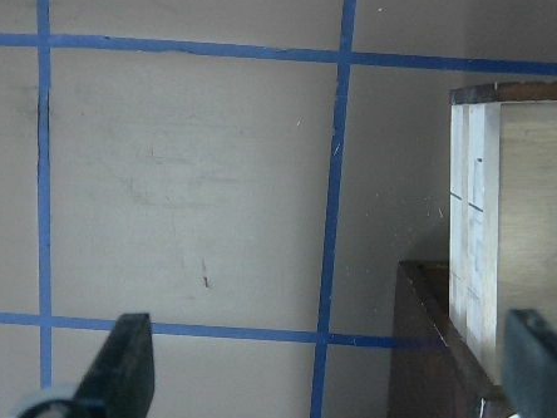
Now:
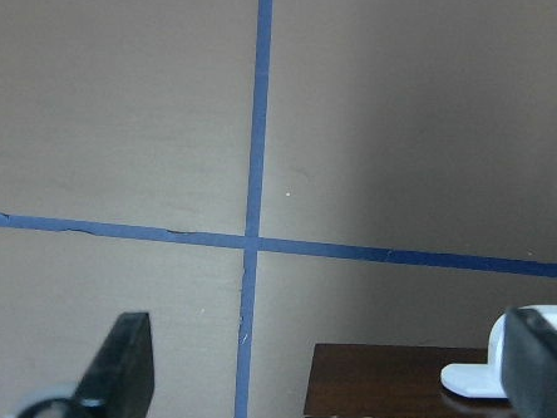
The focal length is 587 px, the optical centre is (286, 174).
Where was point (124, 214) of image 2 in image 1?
[225, 32]
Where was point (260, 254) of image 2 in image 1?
[352, 67]
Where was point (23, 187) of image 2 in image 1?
[124, 9]
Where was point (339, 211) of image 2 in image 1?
[425, 24]
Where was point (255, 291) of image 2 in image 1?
[347, 103]
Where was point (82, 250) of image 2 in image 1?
[182, 70]
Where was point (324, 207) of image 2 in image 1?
[412, 21]
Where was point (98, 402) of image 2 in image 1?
on the gripper
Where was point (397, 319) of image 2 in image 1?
hidden
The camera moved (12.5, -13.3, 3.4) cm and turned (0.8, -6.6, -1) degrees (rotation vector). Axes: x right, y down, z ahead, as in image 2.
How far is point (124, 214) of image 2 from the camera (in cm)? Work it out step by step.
Match in image 1: (225, 32)
Lens distortion: small
With the camera's turn undone = (225, 32) rotated by (-0.8, 6.6, 1) degrees = (295, 41)
Shift in y = 41 - 214 = -173 px
Pixels from centre = 41 - 174 = -133 px
Depth = (focal length · move down - pixels from centre · move ahead) / shift = (587 · (-13.3) - (-133) · 3.4) / (-173) = (-7807.1 - (-452.2)) / (-173) = -7354.9 / (-173) = 42.5 cm
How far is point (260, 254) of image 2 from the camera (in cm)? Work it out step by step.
Match in image 1: (352, 67)
Lens distortion: small
With the camera's turn undone = (352, 67) rotated by (-0.8, 6.6, 1) degrees = (423, 75)
Shift in y = 75 - 254 = -179 px
Pixels from centre = 75 - 174 = -99 px
Depth = (focal length · move down - pixels from centre · move ahead) / shift = (587 · (-13.3) - (-99) · 3.4) / (-179) = (-7807.1 - (-336.6)) / (-179) = -7470.5 / (-179) = 41.7 cm
